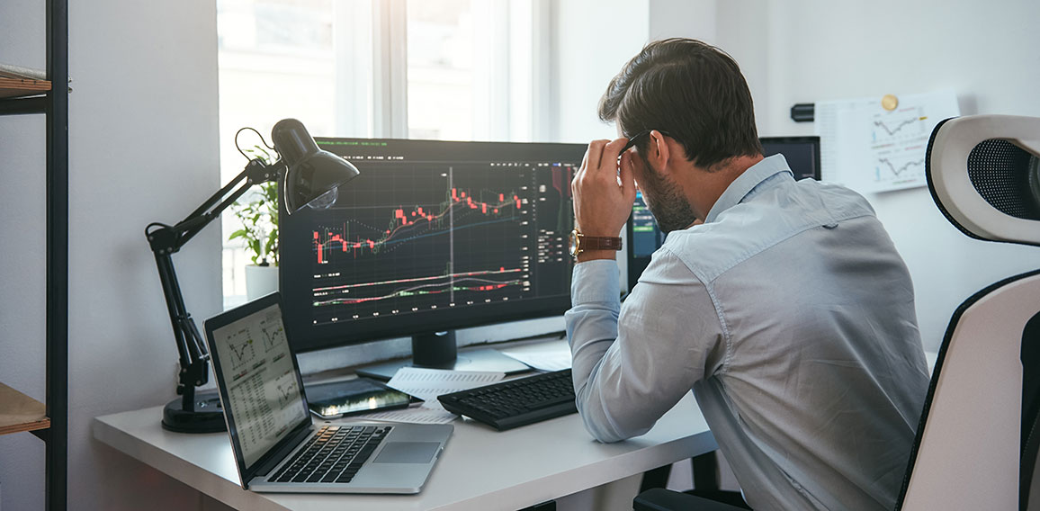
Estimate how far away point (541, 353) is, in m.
1.81
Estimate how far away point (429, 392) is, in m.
1.52
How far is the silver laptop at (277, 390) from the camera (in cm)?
109.5
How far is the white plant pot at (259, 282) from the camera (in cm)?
158.7
